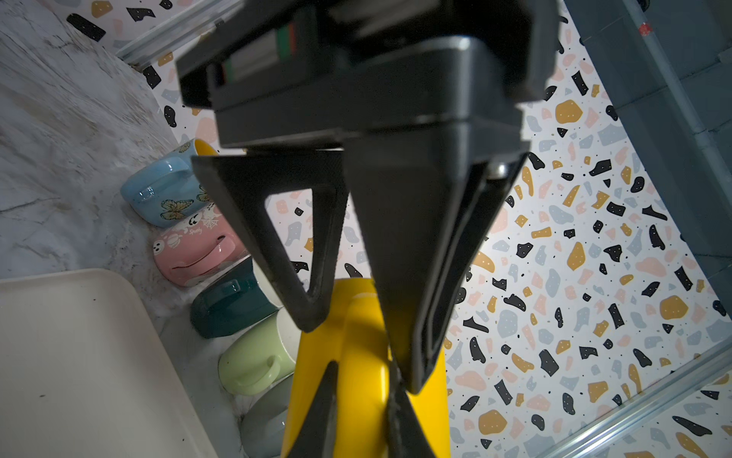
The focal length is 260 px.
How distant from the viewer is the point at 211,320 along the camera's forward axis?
34.3 cm

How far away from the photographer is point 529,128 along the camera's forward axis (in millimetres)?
626

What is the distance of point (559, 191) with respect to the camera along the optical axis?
62.5 centimetres

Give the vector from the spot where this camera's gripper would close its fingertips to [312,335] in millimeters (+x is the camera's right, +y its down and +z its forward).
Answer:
(-21, -3, 26)

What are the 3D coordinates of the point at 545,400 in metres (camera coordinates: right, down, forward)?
(0.440, 0.385, 0.608)

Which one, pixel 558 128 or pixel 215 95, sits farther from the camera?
pixel 558 128

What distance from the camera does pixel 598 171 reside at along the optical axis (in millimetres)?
630

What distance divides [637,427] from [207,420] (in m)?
0.87

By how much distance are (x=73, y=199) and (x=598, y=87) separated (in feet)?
3.35

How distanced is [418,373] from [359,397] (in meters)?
0.02

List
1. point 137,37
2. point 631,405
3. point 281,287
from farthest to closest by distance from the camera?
1. point 631,405
2. point 137,37
3. point 281,287

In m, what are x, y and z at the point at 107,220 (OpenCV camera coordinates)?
(-0.305, -0.006, 0.310)

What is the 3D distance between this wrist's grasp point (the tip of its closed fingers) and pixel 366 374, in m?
0.02

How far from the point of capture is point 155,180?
0.31 meters

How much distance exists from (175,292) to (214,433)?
17.3 centimetres

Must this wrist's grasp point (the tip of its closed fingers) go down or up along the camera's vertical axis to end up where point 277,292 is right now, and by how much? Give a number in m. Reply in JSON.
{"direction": "up", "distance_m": 0.026}

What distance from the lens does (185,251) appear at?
0.34m

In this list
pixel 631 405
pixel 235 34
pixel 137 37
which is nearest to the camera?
pixel 235 34

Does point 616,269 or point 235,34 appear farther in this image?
point 616,269

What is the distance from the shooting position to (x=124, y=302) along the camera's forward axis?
0.903 feet

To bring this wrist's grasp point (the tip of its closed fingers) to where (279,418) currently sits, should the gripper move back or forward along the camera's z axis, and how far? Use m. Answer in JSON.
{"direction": "forward", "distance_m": 0.203}

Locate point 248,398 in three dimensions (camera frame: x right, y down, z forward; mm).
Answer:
(-167, 242, 385)

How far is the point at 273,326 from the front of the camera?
0.35 meters

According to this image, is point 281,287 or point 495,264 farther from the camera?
point 495,264

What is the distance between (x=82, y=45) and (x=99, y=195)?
0.984ft

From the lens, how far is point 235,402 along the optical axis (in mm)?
359

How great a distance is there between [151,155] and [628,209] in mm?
1043
